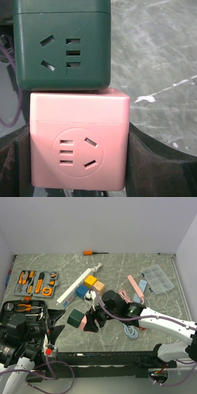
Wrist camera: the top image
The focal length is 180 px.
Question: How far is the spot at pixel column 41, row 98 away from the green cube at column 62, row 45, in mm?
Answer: about 32 millimeters

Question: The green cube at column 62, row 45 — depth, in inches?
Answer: about 3.8 inches

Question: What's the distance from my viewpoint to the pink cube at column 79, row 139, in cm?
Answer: about 10.2 centimeters

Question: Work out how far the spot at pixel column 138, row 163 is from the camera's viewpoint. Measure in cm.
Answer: about 8.8 centimeters

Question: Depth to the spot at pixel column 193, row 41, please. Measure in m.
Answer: about 0.279 meters

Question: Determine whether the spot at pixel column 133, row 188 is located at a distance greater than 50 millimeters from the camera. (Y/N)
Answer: Y

